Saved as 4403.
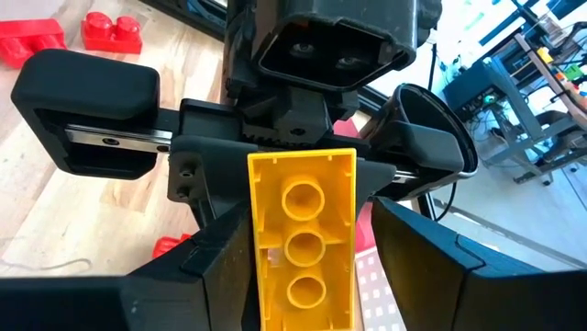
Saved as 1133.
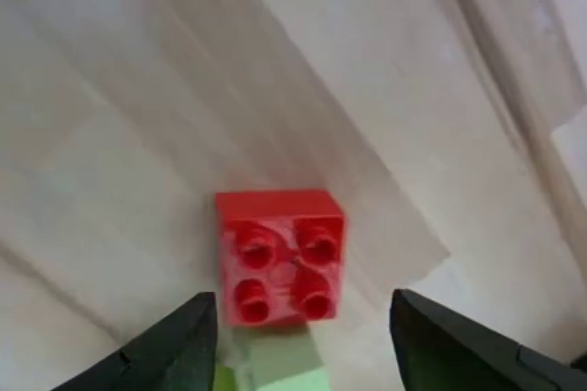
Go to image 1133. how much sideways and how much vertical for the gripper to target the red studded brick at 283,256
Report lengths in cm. left: 0.7 / up: 1.2
